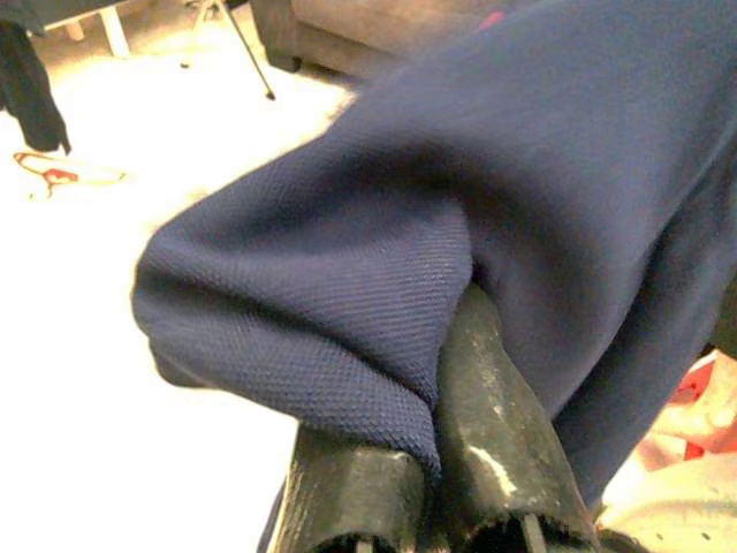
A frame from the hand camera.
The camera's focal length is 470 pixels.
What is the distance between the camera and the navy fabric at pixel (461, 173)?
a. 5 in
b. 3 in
b.
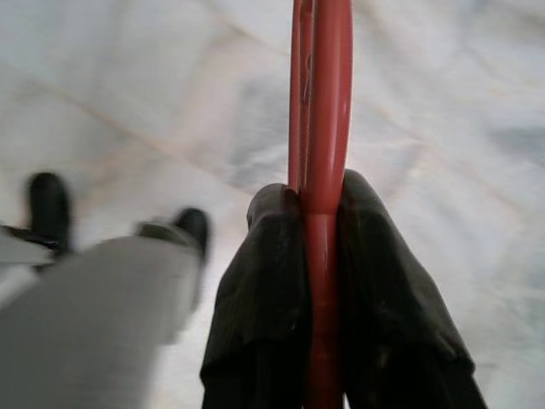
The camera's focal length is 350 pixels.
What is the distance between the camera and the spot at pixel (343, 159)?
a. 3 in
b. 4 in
a.
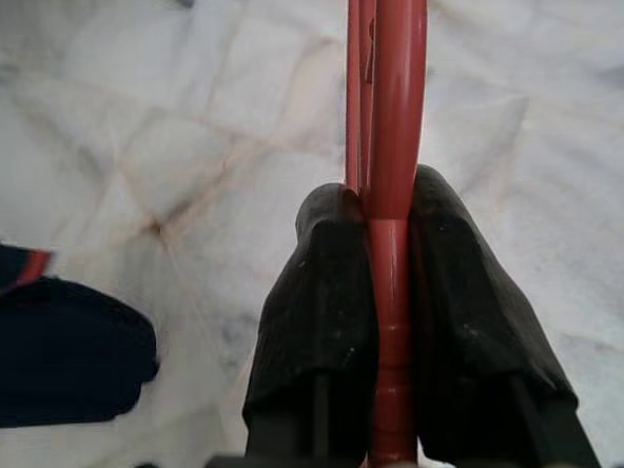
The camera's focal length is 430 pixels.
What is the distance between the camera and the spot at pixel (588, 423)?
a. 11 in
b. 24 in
b.
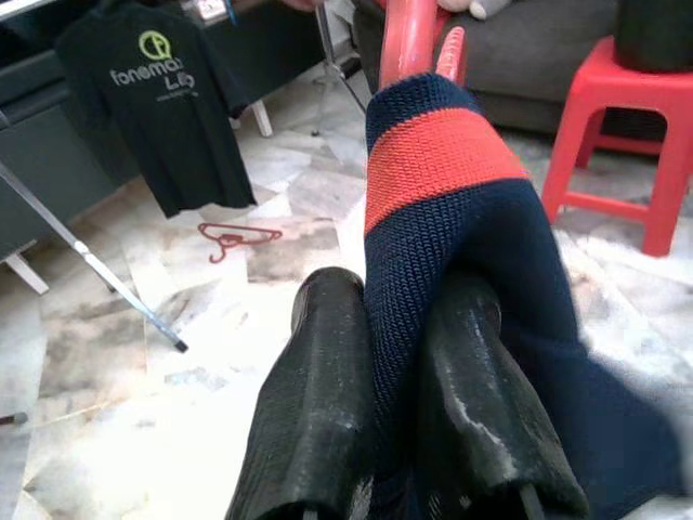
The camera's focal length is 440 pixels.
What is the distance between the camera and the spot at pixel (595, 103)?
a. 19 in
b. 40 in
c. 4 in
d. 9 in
b.
